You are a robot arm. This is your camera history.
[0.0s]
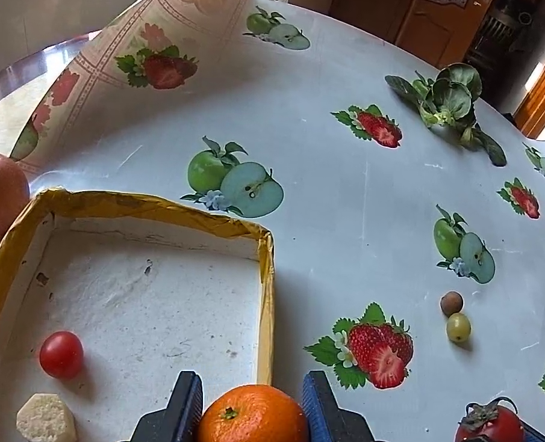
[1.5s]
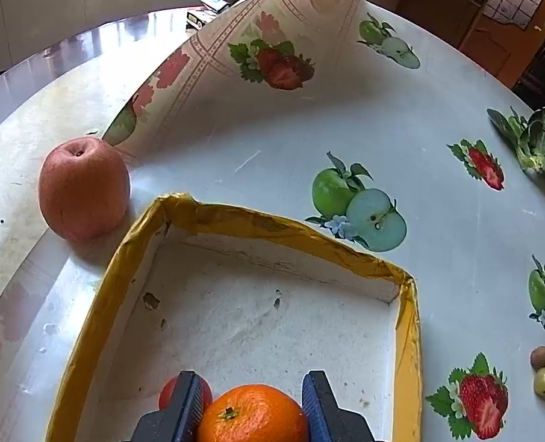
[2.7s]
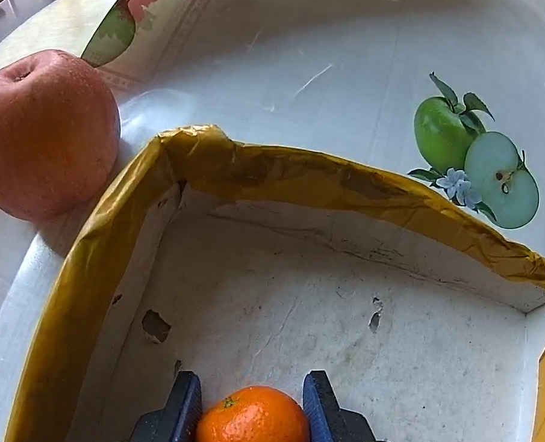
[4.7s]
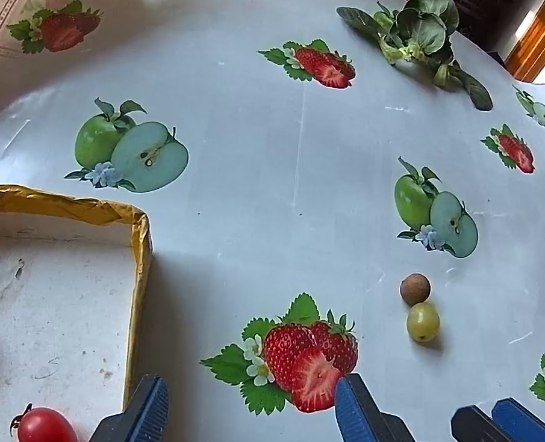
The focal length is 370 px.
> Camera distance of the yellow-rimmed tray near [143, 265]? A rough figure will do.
19 cm
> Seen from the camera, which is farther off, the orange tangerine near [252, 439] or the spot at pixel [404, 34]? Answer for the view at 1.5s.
the spot at pixel [404, 34]
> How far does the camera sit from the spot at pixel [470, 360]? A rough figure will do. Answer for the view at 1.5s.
26 cm
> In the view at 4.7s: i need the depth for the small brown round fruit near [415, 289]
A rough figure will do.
24 cm
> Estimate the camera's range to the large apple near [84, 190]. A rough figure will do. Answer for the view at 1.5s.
22 cm
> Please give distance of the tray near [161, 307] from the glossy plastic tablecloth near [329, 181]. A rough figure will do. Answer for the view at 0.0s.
21 cm
